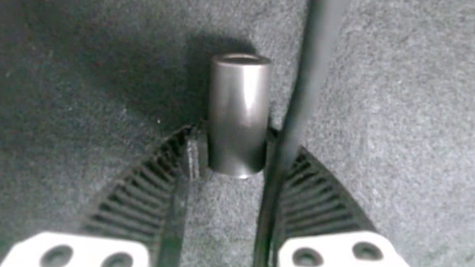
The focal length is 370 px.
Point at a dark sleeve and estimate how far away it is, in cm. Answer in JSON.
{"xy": [236, 115], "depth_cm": 12.8}
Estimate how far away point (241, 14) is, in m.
0.17
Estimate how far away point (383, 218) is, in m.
0.18
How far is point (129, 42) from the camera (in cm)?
17.1
